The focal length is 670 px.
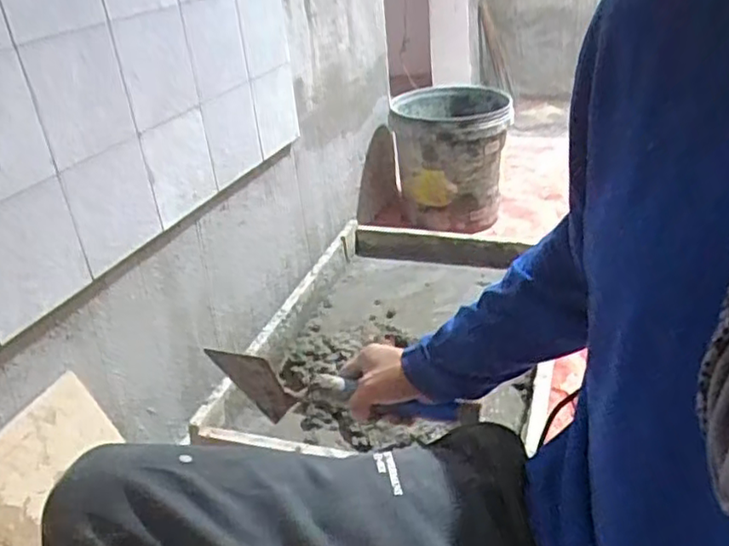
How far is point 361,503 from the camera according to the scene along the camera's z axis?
0.488 m

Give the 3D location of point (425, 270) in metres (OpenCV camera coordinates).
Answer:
(0.131, -0.005, 1.448)

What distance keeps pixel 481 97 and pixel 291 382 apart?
0.759m

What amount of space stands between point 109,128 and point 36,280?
0.707ft

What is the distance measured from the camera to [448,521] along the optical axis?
478 millimetres

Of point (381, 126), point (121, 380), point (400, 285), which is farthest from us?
point (381, 126)

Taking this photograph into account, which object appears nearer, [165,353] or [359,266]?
[165,353]

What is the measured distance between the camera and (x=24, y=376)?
2.672 feet

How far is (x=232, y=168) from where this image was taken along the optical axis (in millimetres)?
1295

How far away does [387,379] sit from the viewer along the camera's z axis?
0.654 m

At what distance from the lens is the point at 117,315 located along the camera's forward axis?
0.952 m

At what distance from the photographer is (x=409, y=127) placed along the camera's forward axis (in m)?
1.492

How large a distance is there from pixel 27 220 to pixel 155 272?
0.239 meters

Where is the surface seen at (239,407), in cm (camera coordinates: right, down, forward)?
(-20.5, 22.2, 110.7)

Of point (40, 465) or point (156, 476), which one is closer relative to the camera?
point (156, 476)

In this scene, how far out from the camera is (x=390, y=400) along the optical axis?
0.662 metres

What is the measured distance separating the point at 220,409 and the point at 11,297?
385mm

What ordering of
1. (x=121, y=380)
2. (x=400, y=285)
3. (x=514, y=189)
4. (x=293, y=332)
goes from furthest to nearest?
1. (x=514, y=189)
2. (x=400, y=285)
3. (x=293, y=332)
4. (x=121, y=380)

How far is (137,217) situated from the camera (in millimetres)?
960

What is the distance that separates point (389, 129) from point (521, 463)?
1216 mm

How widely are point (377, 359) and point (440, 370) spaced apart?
0.230ft

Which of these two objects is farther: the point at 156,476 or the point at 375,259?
the point at 375,259

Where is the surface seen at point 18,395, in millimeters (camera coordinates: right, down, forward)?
(-419, 149, 815)
